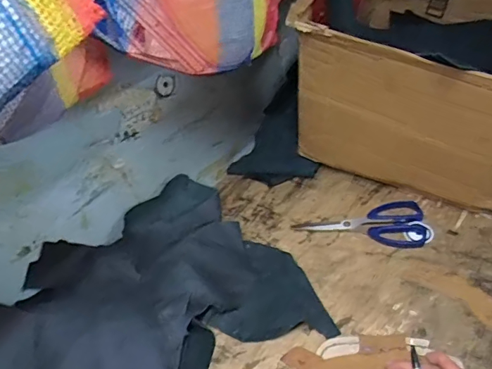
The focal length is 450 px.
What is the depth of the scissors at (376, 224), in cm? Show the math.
Opposite edges: (293, 227), (431, 228)
Real size across the view ≈ 20.1 cm
Size in pixels = √((431 − 293)² + (228 − 227)²) = 138 px
Depth = focal length × real size ÷ size in pixels = 450 × 20.1 ÷ 138 = 65.5 cm
